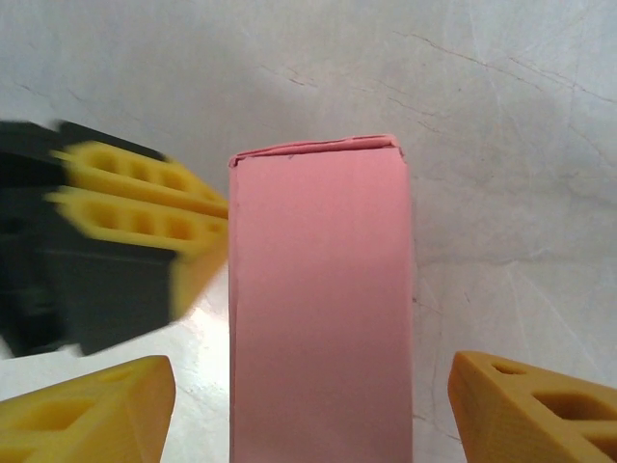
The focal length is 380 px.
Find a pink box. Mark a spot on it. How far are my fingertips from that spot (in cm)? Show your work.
Where the fingertips would meet: pixel (310, 375), depth ~ 9.3 cm
Pink box: pixel (320, 211), depth ~ 8.6 cm
Ahead = object depth - fingertip depth = 8.6 - 9.3 = -0.7 cm
Right of the fingertips ~ 0.2 cm
Down from the fingertips ~ -4.0 cm
Straight-line distance = sqrt(ahead**2 + right**2 + down**2) = sqrt((-0.7)**2 + 0.2**2 + (-4.0)**2) = 4.1 cm
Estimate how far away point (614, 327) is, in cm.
15.6
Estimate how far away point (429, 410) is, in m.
0.175
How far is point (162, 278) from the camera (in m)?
0.119
